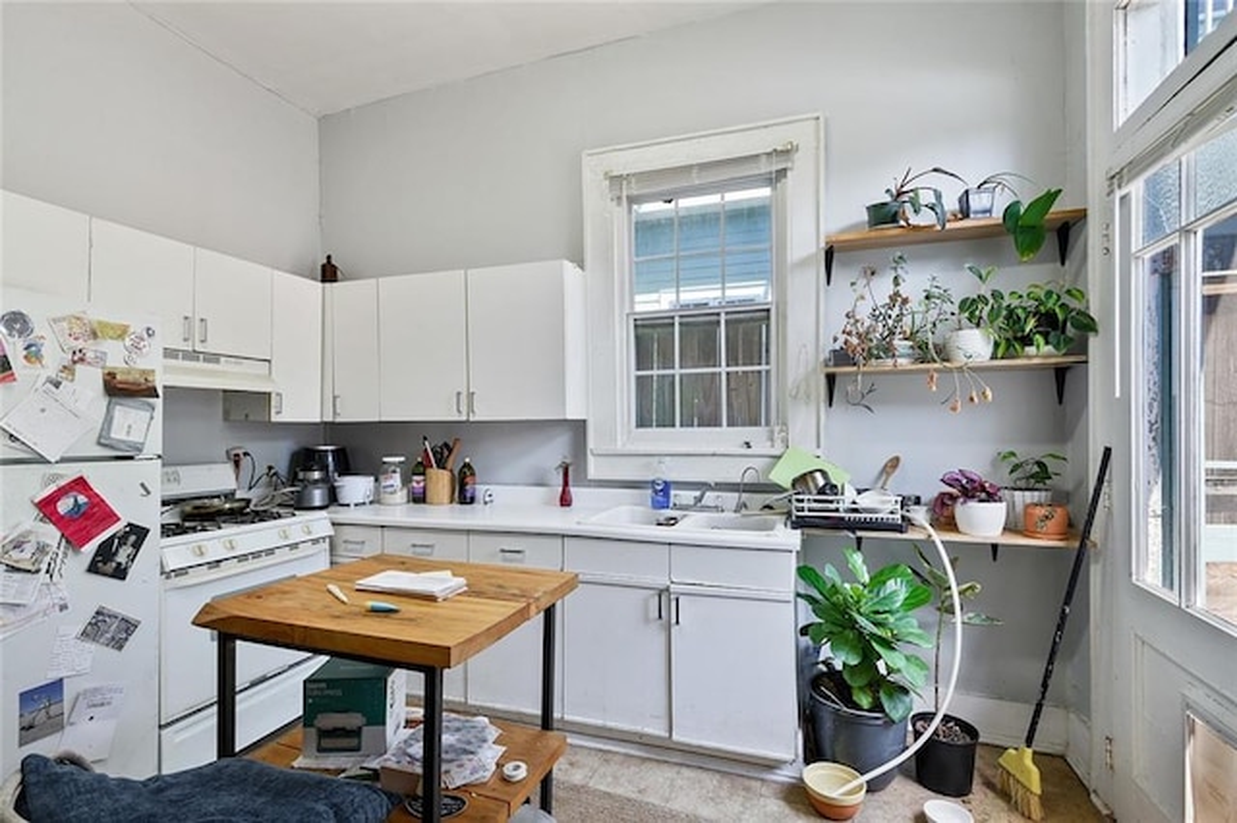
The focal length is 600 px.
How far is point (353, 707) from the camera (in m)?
1.47
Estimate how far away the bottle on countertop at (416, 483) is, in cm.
333.4
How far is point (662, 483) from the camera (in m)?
2.94
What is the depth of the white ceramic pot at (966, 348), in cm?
235.4
